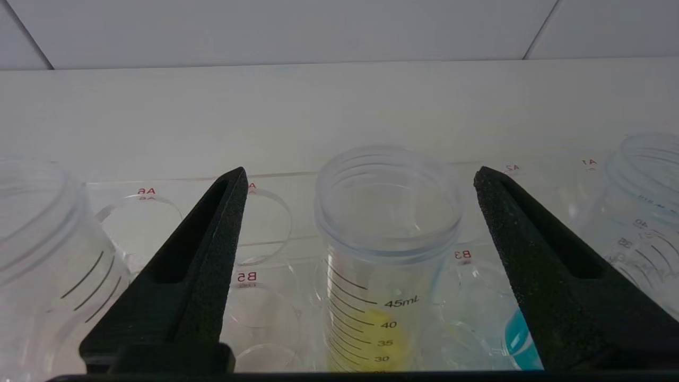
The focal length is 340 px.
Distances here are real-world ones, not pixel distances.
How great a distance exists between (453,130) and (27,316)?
0.259 meters

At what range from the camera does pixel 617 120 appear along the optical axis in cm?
25.5

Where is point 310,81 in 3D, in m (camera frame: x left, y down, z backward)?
(0.020, -0.081, -0.258)

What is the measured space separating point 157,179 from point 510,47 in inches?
11.38

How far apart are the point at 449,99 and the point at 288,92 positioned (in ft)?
0.395

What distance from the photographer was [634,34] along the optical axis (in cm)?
29.0

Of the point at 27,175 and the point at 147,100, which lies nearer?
the point at 27,175

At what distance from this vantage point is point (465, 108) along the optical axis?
0.825 feet

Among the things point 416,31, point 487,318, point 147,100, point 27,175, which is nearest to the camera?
point 487,318

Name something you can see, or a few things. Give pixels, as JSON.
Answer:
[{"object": "rack", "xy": [265, 233]}, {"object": "yellow tube", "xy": [384, 249]}]

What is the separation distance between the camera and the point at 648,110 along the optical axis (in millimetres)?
265

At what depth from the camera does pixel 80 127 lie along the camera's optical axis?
0.716ft

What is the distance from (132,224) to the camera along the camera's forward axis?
0.184m

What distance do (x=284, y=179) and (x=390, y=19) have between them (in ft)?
0.496

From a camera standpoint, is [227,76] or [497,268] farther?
[227,76]

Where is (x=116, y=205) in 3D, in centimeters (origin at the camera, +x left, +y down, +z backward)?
(12.3, 1.0, -19.0)

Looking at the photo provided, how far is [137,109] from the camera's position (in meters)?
0.231

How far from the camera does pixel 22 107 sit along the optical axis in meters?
0.223
